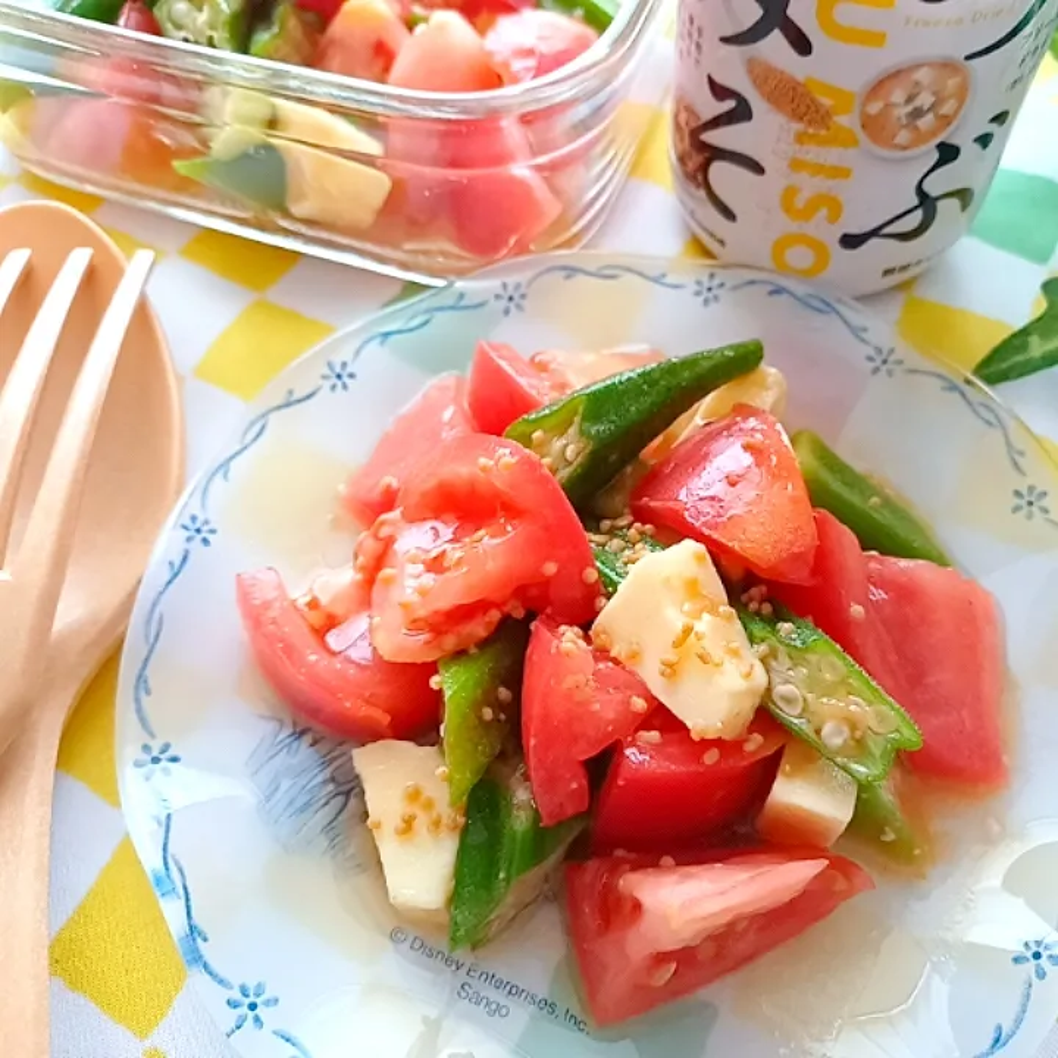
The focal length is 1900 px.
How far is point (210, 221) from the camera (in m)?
0.373
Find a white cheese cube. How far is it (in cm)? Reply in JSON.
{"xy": [685, 641], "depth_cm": 27.6}
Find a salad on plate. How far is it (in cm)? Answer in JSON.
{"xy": [637, 664], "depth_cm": 27.9}
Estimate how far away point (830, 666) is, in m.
0.280
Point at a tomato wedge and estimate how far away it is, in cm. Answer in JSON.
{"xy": [692, 919], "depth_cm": 26.1}
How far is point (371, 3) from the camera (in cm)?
36.7
